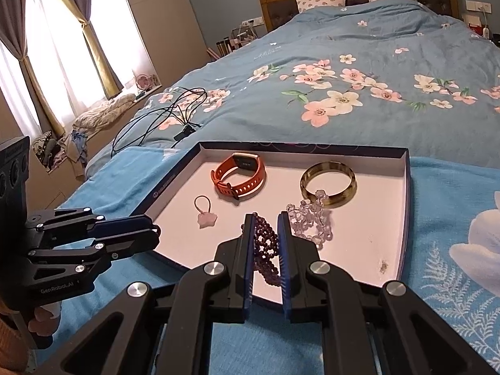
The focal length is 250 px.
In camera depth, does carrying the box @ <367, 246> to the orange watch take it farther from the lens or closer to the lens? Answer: Farther
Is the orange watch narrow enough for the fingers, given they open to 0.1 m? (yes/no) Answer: Yes
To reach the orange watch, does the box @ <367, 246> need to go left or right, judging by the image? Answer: Left
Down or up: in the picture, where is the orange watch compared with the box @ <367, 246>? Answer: Up
